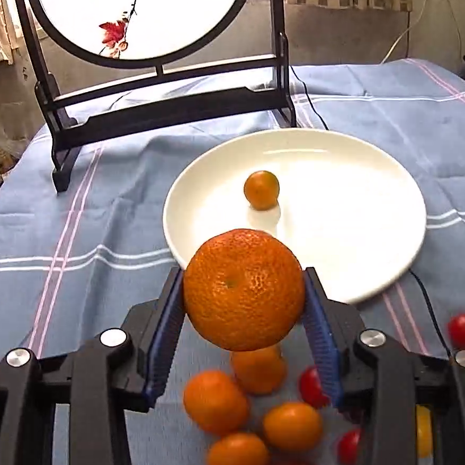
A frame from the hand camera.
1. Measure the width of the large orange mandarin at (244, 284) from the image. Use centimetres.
My estimate is 4.1cm.
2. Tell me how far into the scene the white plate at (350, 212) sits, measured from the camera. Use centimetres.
About 32.2cm from the camera.
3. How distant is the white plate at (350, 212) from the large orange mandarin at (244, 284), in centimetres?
Roughly 24.9cm in a straight line.
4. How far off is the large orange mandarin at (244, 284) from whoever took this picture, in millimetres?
99mm or so.
